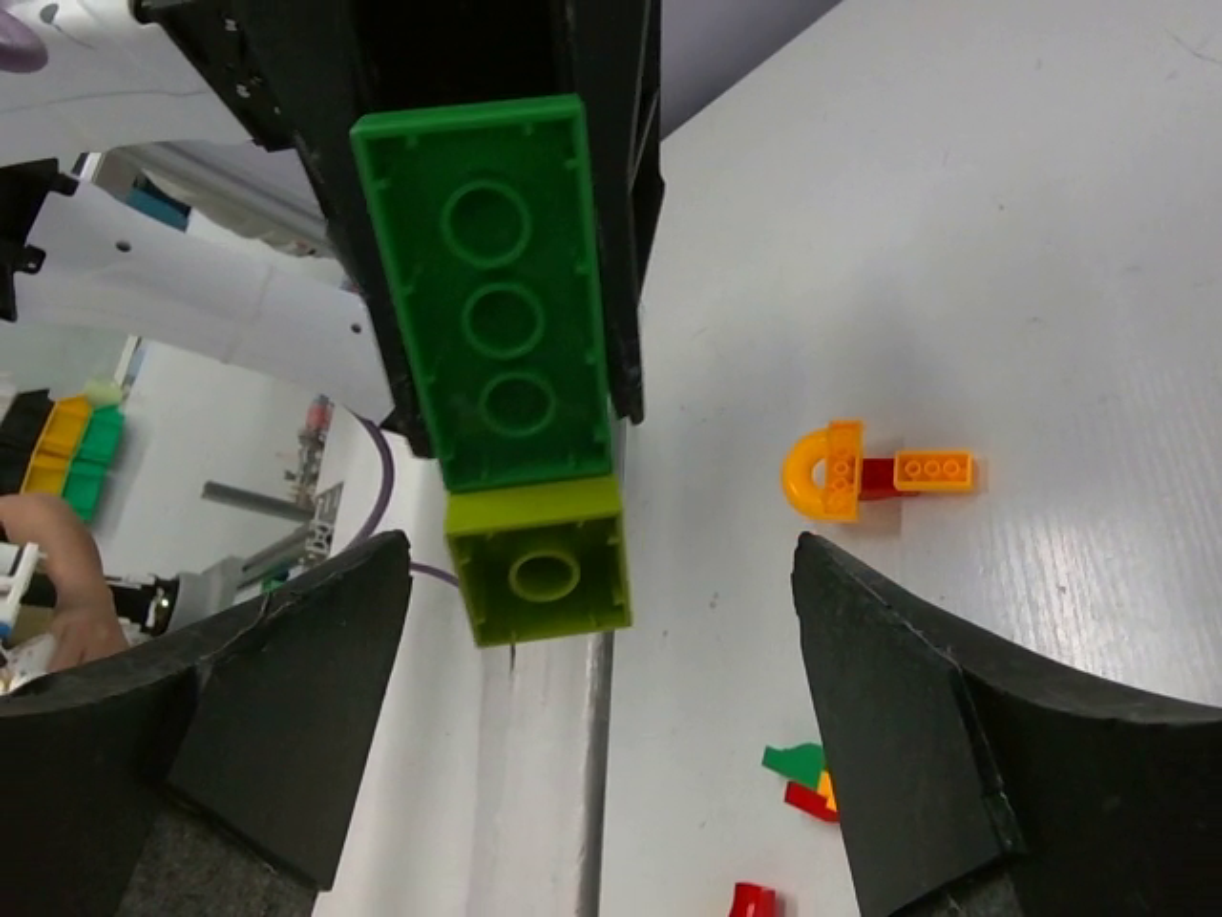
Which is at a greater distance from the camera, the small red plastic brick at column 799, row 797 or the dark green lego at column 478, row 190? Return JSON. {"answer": "small red plastic brick"}
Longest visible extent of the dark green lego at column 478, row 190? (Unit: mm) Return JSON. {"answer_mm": 63}
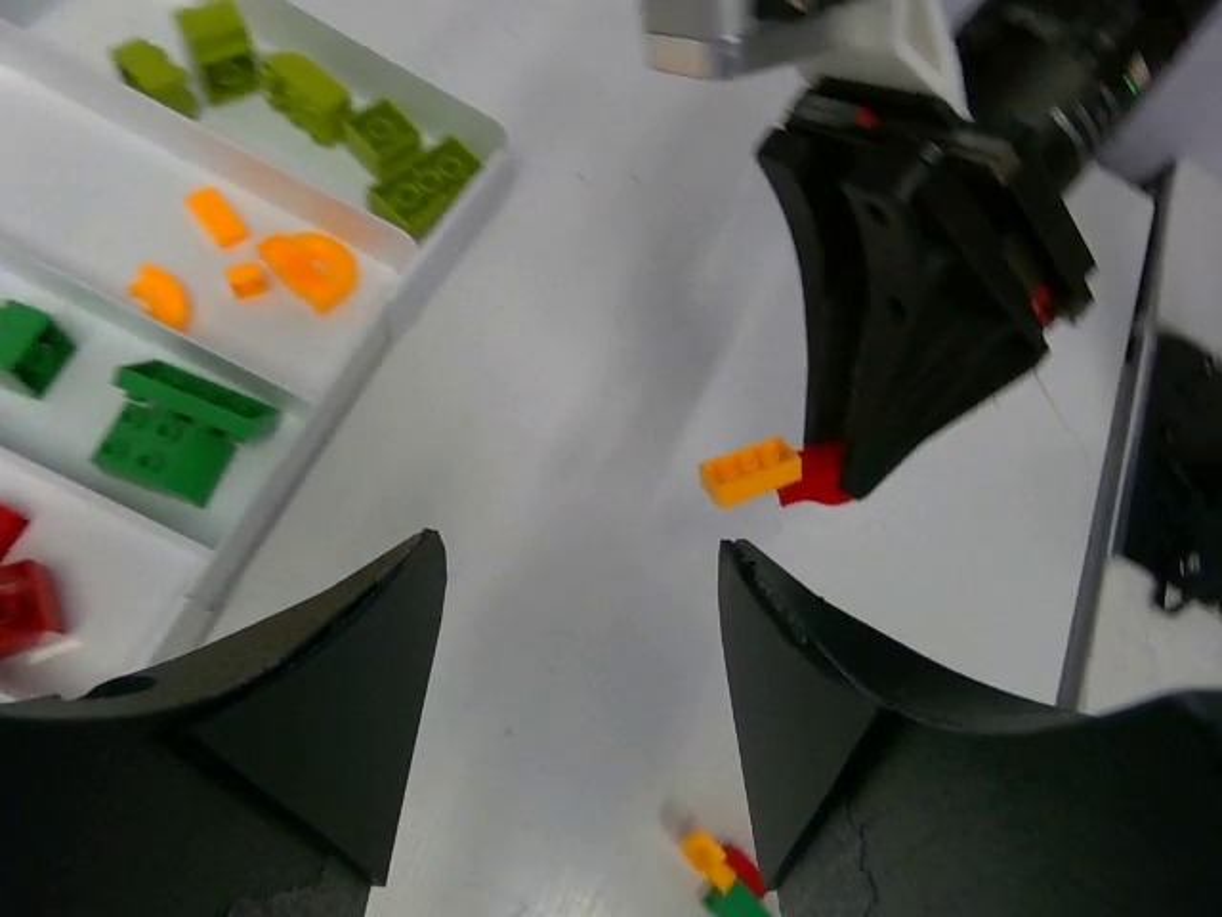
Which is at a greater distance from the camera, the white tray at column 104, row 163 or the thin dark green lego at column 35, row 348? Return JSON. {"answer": "white tray"}
